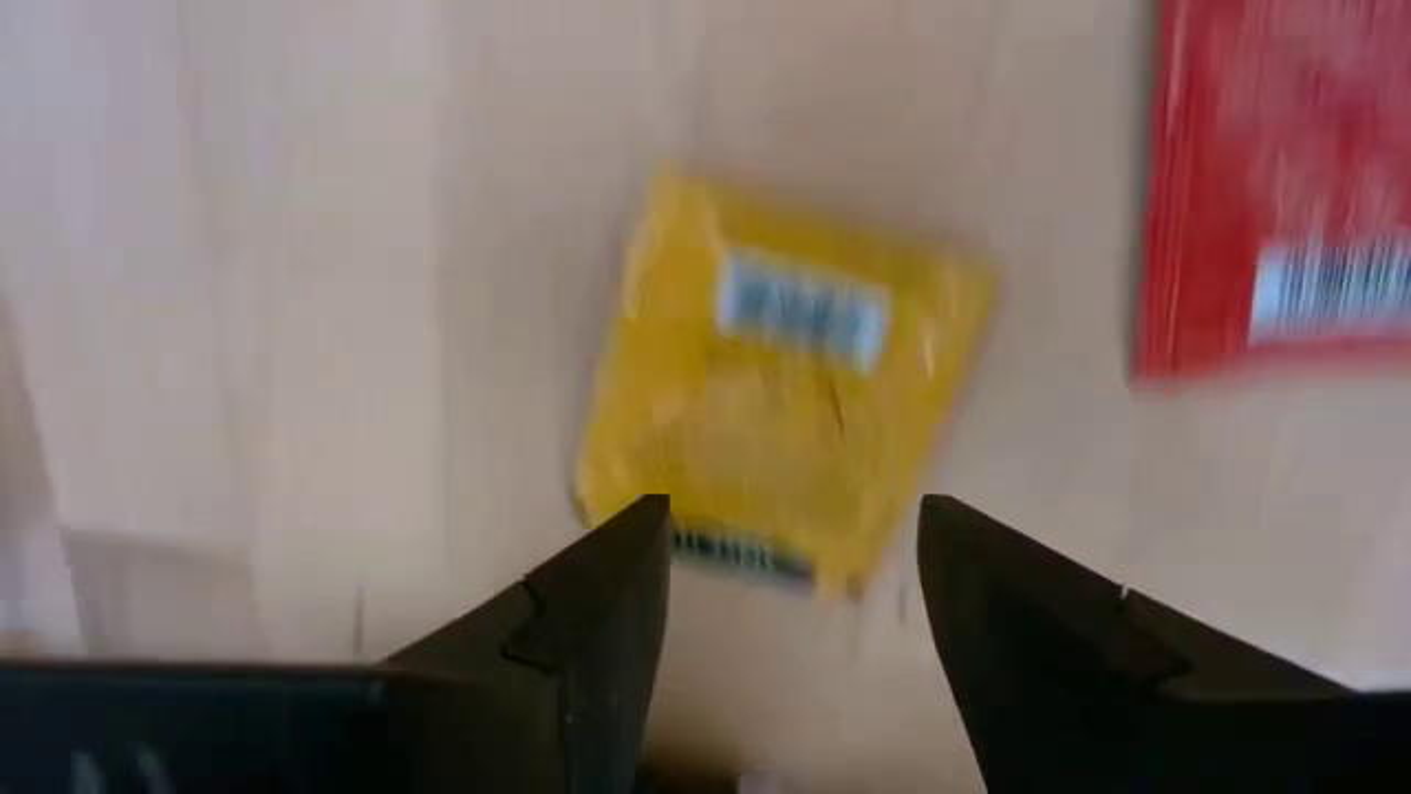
I'm wondering whether the yellow sachet @ (772, 409) is less wide than 0.03 m. Return a boolean.

False

depth of the yellow sachet @ (772, 409)

Depth: 0.143 m.

Tell me the distance between the camera and the red sachet @ (1290, 177).

Maybe 0.123 m.

